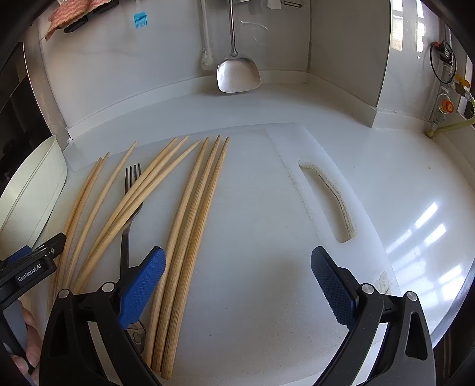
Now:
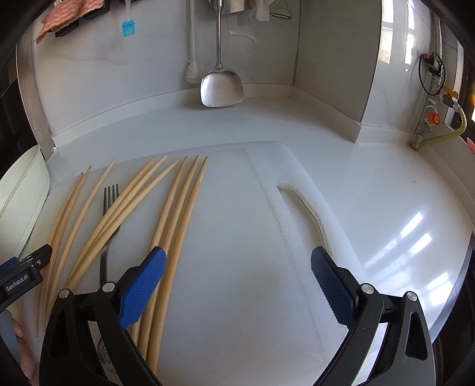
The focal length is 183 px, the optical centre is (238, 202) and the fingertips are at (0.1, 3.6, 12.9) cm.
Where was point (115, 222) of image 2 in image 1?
[137, 200]
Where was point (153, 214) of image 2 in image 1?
[177, 190]
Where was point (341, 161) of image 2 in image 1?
[358, 144]
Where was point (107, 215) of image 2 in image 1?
[129, 193]
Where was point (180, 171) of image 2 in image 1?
[202, 150]
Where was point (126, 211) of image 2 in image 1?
[148, 189]
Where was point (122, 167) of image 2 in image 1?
[143, 150]
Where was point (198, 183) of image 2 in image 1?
[220, 161]
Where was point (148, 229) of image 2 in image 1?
[171, 205]
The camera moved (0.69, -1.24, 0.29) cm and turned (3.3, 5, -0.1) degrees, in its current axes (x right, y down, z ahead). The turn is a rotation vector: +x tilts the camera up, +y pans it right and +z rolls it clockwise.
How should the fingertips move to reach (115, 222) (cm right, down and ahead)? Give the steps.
Same point in image 1: (137, 200)
Lens distortion: too large to triangulate
Depth by eye ≈ 13.7 cm
Right of the camera ≈ -11.1 cm
Down from the camera ≈ 1.8 cm
From the fingertips = (right, down, depth) - fingertips = (-11.1, 1.8, 13.7) - (0.1, 3.6, 12.9) = (-11.2, -1.8, 0.8) cm
Would the fingertips close on that exact spot? no
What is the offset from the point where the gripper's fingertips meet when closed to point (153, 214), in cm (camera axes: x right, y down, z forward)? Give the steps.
Same point in image 1: (177, 190)
Lens distortion: too large to triangulate
Depth by eye ≈ 15.8 cm
Right of the camera ≈ -8.0 cm
Down from the camera ≈ 1.1 cm
From the fingertips = (right, down, depth) - fingertips = (-8.0, 1.1, 15.8) - (0.1, 3.6, 12.9) = (-8.1, -2.5, 2.9) cm
Would the fingertips close on that exact spot? no
